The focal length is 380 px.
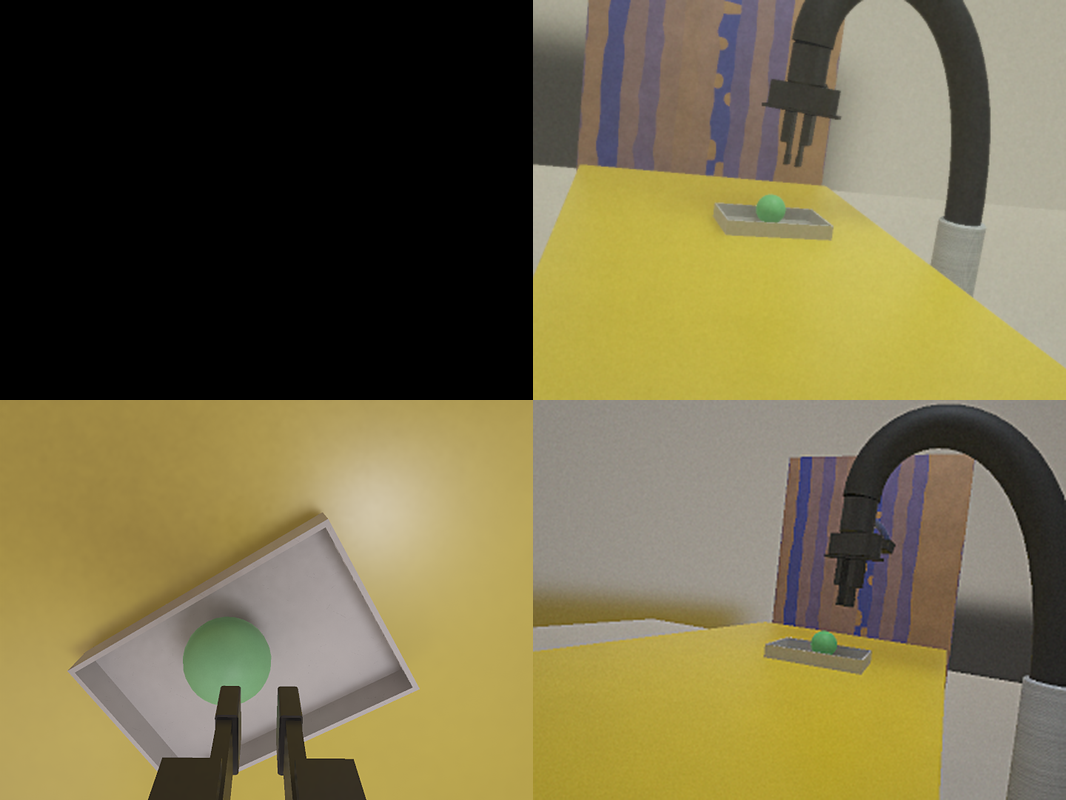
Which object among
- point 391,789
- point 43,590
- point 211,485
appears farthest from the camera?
point 391,789

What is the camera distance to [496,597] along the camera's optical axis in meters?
0.23

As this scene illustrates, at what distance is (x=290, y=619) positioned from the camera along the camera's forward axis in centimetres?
23.3

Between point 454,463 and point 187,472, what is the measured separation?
5.64 inches

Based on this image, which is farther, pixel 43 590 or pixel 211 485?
pixel 43 590

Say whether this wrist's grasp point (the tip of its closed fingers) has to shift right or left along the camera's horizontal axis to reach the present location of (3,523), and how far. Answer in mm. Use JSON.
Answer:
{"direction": "left", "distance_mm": 149}

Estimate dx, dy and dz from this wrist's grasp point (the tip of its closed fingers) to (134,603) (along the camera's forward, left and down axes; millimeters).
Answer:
(99, 79, -39)

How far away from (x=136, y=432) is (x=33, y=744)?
232 mm

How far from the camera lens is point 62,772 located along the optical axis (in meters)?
0.28

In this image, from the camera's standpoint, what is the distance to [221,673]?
0.19 m

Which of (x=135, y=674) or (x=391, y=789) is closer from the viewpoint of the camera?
(x=135, y=674)

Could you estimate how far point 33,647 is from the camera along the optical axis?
0.810 ft

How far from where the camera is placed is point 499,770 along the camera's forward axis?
0.904ft

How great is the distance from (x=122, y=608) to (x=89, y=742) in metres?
0.11

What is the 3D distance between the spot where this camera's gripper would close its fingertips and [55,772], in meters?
0.23

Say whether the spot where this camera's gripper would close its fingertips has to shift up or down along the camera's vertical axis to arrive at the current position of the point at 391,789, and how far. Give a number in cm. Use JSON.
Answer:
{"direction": "down", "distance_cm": 10.1}

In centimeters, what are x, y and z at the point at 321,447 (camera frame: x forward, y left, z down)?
(20.0, -2.9, -8.1)

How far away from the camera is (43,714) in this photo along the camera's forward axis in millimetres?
266

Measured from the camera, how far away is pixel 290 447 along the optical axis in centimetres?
20.0

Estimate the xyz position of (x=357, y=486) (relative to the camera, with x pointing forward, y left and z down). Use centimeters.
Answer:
(20.7, -5.0, -6.2)

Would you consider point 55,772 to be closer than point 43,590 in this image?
No

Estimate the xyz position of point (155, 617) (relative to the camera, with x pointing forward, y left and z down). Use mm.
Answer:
(216, 64, 10)

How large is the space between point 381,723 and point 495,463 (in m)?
0.17

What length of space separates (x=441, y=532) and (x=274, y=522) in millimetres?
95

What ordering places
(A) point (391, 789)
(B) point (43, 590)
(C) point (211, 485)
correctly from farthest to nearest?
(A) point (391, 789) > (B) point (43, 590) > (C) point (211, 485)

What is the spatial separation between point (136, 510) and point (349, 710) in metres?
0.17

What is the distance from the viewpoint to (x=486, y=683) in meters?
0.25
